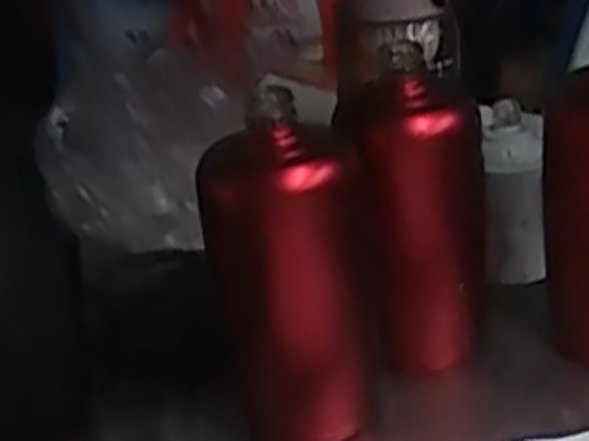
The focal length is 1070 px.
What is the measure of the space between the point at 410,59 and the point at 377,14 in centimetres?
9.1

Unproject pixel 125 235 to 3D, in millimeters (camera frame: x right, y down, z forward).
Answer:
(-125, 11, 812)

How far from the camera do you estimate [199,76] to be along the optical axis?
2.550ft

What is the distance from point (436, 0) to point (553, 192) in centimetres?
14.0

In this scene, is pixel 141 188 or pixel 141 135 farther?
pixel 141 135

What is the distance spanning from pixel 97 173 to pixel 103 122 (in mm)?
39

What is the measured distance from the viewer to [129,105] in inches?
31.63

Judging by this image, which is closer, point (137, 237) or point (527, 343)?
point (527, 343)

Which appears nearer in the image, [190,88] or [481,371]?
[481,371]

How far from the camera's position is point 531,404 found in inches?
23.73

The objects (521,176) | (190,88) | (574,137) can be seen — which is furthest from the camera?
(190,88)

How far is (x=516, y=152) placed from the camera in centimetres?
69.0

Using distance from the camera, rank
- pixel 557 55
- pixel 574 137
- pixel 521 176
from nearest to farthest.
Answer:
pixel 574 137 → pixel 521 176 → pixel 557 55

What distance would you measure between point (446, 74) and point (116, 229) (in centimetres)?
28.7

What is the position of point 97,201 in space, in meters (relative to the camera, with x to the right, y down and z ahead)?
(-0.146, -0.014, 0.816)

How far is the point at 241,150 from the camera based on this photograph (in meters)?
0.537

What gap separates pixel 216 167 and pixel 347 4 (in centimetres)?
19.9

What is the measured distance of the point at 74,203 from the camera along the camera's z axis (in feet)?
2.681

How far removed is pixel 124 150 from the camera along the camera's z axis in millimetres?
812

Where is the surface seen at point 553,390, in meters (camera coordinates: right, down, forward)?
(0.149, 0.098, 0.602)

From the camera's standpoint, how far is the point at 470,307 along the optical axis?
0.639 metres

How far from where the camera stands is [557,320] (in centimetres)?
61.3

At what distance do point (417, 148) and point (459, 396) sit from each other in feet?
0.483
